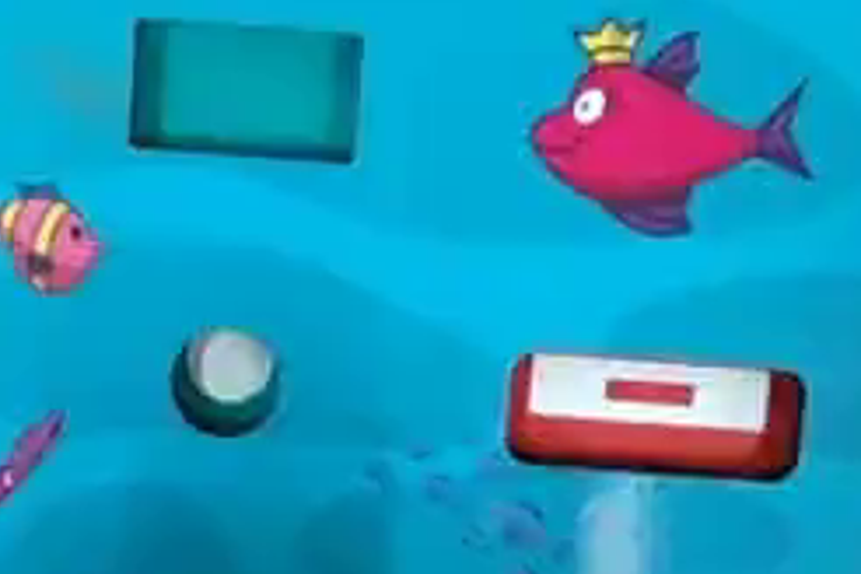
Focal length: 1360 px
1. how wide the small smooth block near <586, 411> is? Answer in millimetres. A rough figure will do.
13 millimeters.
